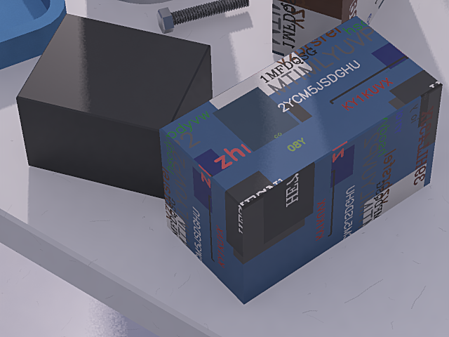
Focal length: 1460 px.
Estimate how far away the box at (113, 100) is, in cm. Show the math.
Physical size ≈ 8.0 cm
Endpoints: (93, 181), (131, 28)
Size in the image = √((131 − 93)² + (181 − 28)²) = 158 px
Distance = focal length × physical size ÷ size in the image = 1460 × 8.0 ÷ 158 = 73.9 cm
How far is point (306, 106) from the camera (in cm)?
67.8
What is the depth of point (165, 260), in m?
0.713
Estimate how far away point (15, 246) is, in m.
0.750
